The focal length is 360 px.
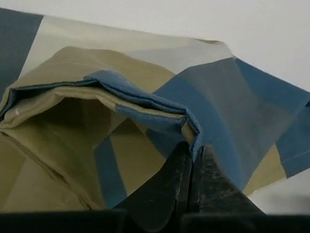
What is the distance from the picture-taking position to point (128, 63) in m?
0.325

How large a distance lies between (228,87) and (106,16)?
142 mm

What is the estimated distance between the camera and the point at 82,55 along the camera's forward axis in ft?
1.017

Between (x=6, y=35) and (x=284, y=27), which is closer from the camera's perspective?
(x=6, y=35)

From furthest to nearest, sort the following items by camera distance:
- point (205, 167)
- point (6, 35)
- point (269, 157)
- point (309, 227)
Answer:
point (269, 157) → point (6, 35) → point (205, 167) → point (309, 227)

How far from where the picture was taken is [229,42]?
1.331 ft

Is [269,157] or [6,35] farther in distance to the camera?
[269,157]

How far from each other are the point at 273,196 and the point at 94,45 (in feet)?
0.812

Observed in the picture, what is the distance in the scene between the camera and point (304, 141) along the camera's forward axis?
1.391 ft

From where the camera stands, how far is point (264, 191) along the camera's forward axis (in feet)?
1.257

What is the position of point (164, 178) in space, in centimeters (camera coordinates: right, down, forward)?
(0.3, 1.8, 10.4)

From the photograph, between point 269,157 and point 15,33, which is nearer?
point 15,33

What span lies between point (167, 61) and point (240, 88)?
9.4 centimetres

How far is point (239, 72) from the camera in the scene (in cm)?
40.0

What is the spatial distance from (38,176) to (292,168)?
280mm

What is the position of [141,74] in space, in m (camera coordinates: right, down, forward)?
(-0.011, -0.037, 0.318)

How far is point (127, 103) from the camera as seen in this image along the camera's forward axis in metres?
0.147

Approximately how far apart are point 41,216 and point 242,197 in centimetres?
6.1

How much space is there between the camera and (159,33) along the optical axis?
367 millimetres

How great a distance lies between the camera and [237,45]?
1.347 feet

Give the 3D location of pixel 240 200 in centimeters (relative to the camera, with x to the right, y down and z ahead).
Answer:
(2.1, 2.1, 8.5)

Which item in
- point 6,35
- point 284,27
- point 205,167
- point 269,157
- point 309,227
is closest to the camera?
point 309,227

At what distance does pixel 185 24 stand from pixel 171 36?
0.027 metres
